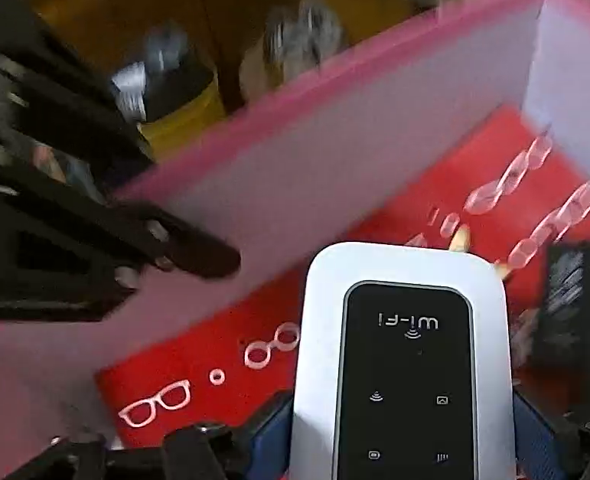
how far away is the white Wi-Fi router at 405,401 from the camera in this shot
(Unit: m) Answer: Somewhere near 0.123 m.
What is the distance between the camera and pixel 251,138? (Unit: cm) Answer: The depth is 20.3 cm.
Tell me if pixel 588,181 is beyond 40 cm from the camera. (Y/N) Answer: N
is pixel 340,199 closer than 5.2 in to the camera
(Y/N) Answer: N
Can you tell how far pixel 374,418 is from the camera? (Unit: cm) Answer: Around 12.1 cm.
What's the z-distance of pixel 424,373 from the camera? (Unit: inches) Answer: 5.0 in or so.
